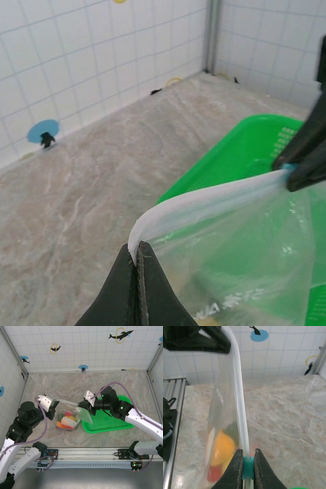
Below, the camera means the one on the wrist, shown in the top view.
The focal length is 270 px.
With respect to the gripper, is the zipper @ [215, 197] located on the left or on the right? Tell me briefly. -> Confirmed: right.
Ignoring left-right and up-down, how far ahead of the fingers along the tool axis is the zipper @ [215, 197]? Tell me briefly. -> Close to 3.1 cm.
